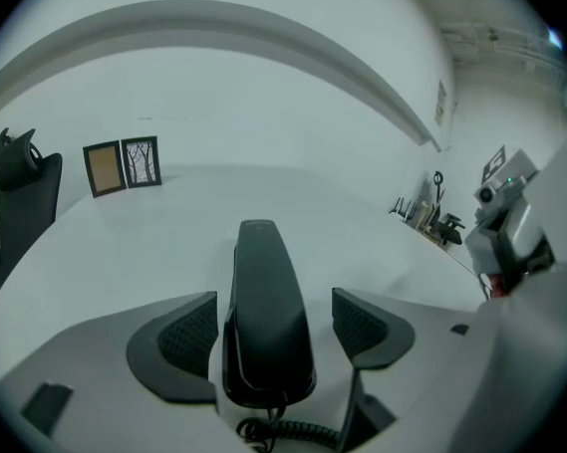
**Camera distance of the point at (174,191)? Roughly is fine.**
14 in

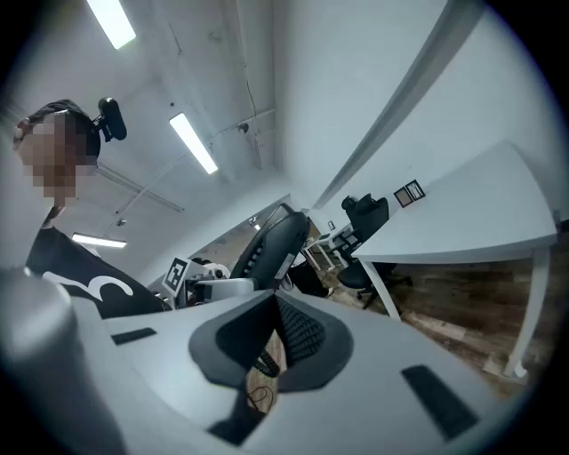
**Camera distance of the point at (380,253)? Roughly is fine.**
24 in

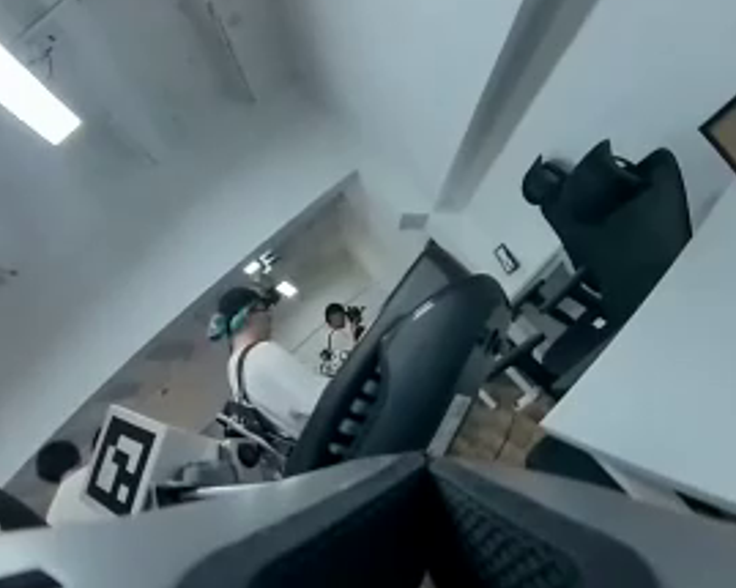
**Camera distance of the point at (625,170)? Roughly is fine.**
33 in

